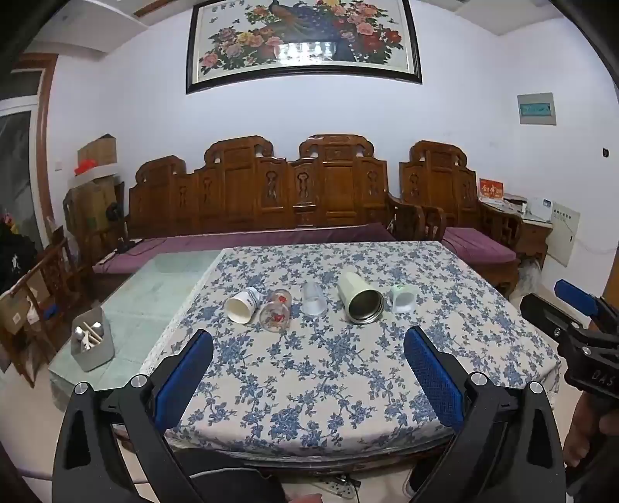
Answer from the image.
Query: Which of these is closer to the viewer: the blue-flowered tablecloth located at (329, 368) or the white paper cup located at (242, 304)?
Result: the blue-flowered tablecloth
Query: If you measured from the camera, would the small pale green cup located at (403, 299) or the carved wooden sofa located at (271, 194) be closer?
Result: the small pale green cup
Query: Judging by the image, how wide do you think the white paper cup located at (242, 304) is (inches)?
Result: 2.5 inches
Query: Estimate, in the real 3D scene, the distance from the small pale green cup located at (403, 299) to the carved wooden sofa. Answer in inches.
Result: 50.5 inches
